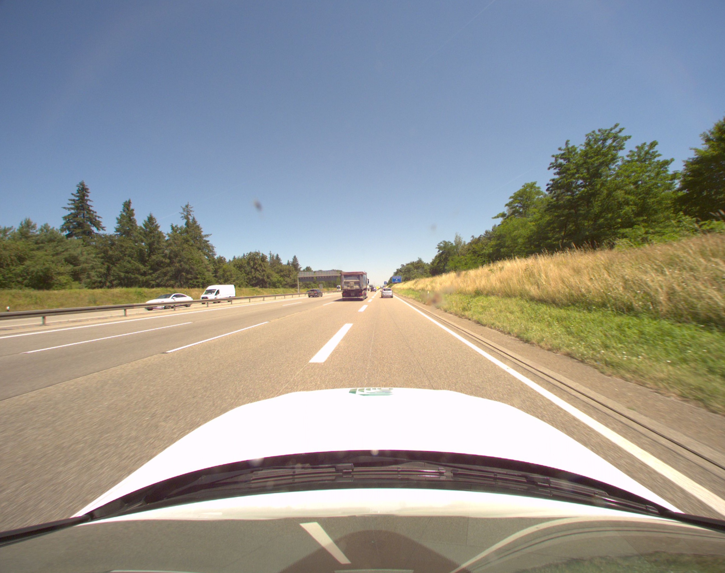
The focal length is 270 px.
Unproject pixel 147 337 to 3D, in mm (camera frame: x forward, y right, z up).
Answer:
(9063, -7342, -1716)

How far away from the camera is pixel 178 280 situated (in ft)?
226

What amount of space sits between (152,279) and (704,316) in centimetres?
8386

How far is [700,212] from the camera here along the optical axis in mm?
20070

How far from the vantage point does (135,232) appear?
66911mm

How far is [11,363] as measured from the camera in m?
5.93

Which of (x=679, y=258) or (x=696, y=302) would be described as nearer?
(x=696, y=302)

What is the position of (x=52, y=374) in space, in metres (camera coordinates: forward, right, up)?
(5.03, -5.84, -1.64)

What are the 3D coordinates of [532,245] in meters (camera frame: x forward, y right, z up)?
(32.91, 19.97, 4.74)

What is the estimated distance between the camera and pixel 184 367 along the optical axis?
17.6 ft

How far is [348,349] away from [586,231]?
2900cm

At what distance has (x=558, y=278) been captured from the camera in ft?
32.7

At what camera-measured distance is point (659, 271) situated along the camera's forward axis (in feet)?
21.3

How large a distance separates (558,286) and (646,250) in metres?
2.37

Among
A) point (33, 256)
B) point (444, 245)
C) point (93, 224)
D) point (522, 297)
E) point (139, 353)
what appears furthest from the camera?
point (93, 224)

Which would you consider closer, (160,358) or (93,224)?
(160,358)

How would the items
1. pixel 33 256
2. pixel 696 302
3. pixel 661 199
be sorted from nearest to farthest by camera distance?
pixel 696 302 < pixel 661 199 < pixel 33 256

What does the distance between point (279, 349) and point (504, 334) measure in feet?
21.3

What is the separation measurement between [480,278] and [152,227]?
81.2m

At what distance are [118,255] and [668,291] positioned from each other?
334ft

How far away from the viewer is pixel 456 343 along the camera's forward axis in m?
7.17

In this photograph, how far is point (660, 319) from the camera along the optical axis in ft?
18.1

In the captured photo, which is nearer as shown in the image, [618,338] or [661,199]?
[618,338]
